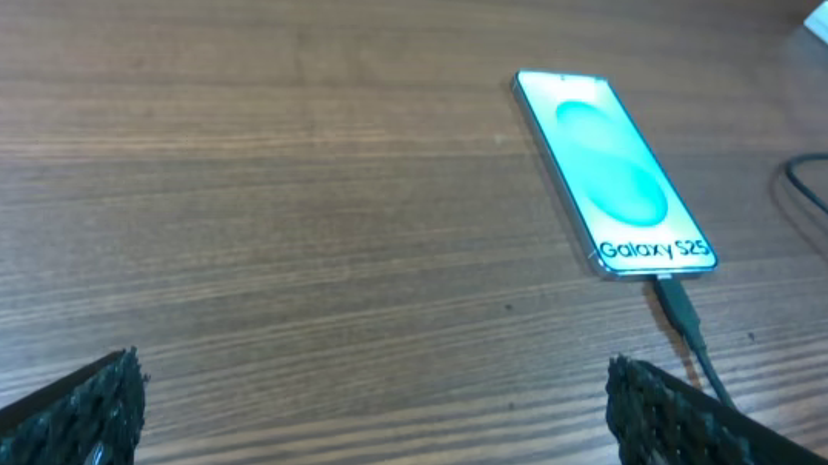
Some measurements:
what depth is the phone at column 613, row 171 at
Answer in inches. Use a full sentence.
The camera is separated from the phone at column 613, row 171 by 10.7 in.
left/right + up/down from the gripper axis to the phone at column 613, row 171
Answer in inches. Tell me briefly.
Go 4.9 in to the right and 1.2 in down.
